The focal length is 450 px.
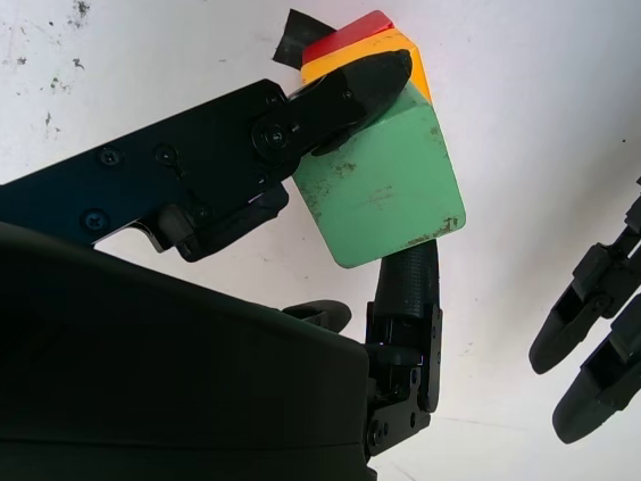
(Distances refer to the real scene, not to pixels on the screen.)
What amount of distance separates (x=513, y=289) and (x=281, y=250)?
0.634 ft

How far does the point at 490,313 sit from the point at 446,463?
239 millimetres

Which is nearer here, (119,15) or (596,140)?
(119,15)

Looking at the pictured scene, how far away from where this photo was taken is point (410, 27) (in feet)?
0.82

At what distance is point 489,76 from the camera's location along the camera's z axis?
0.27 meters

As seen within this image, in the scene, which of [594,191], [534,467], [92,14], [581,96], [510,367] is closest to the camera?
[92,14]

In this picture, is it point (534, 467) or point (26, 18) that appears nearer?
point (26, 18)

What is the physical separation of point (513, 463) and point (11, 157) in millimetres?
580

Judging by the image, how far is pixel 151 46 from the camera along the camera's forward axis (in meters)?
0.25

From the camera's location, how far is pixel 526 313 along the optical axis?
381 millimetres

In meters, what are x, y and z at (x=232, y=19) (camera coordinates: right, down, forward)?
(-0.049, -0.122, 0.245)

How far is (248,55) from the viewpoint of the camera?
0.26 metres

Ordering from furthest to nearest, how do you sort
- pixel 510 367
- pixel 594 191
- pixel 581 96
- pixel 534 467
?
pixel 534 467 > pixel 510 367 > pixel 594 191 > pixel 581 96

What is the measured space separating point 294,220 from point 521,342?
24.2 centimetres

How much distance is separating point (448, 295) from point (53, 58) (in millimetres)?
318

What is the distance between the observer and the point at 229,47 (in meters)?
0.25

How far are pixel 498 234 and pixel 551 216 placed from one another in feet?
0.13

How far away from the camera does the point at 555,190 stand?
31.3cm

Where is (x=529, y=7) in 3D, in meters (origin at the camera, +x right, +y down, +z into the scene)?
(0.117, -0.131, 0.245)

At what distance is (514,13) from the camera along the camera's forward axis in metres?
0.25

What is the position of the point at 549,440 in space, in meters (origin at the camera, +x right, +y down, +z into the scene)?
(0.258, 0.226, 0.497)

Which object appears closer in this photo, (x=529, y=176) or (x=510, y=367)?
(x=529, y=176)

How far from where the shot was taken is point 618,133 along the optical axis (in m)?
0.29
